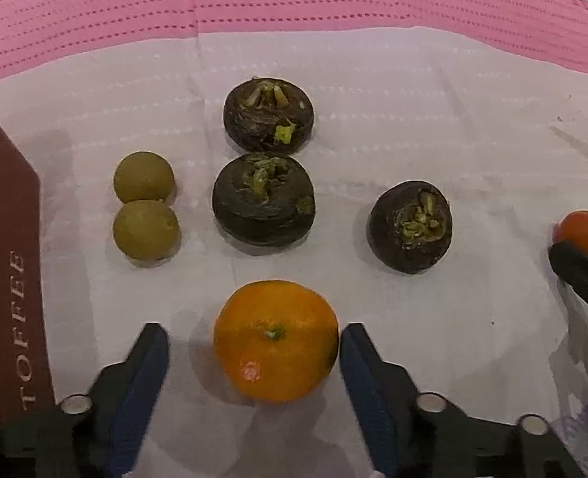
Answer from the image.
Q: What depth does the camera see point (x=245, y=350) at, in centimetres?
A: It's 10.4 centimetres away.
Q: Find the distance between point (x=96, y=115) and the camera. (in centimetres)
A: Maybe 16.6 centimetres.
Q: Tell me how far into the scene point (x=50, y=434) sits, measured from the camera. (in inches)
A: Point (x=50, y=434) sits about 2.3 inches away.
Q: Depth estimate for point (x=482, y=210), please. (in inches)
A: Point (x=482, y=210) sits about 6.6 inches away.
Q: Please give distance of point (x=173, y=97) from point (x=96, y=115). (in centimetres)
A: Close to 4.2 centimetres.
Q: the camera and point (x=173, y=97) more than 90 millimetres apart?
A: yes
